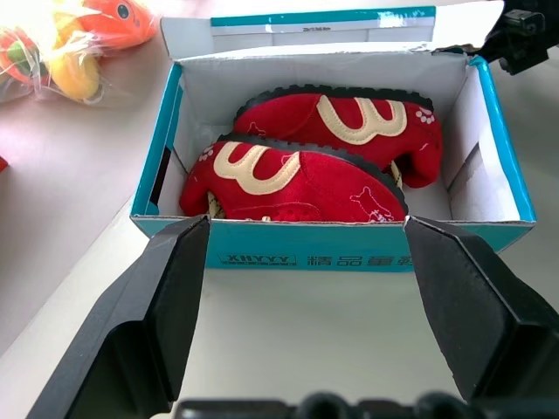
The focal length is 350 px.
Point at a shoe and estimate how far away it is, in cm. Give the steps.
Position in the image: (385, 126)
Endpoints: (263, 93), (441, 148)
Span in pixels = √((441 - 263)² + (148 - 93)²) = 186 px
True span ≈ 13.0 cm
Distance from the camera = focal length × true span / span in pixels = 350 × 13.0 / 186 = 24.5 cm
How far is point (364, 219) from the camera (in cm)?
20.0
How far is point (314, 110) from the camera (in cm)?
23.6
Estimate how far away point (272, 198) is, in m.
0.212
